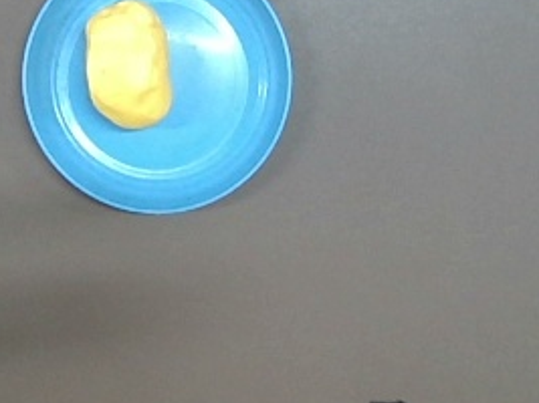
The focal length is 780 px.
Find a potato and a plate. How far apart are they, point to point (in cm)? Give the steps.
Potato: pixel (128, 65), depth ≈ 54.0 cm
Plate: pixel (237, 131), depth ≈ 58.3 cm
Gap across the image ≈ 9.0 cm
Depth gap = 58.3 - 54.0 = 4.3 cm
Total distance = sqrt(gap across the image^2 + depth gap^2) = sqrt(9.0^2 + 4.3^2) = 10.0 cm
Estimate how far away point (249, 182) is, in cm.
59.7
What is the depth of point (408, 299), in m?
0.60
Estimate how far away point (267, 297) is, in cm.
60.3
